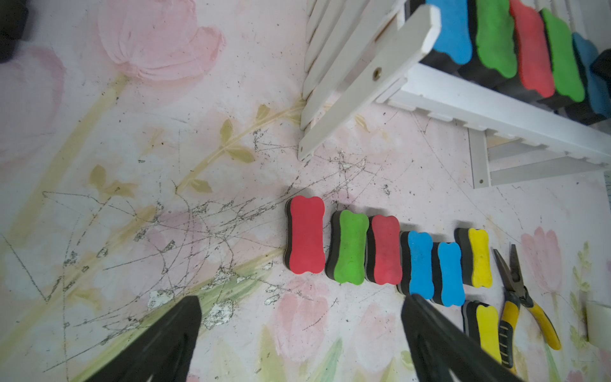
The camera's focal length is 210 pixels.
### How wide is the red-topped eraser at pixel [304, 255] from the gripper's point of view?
~3.6 cm.

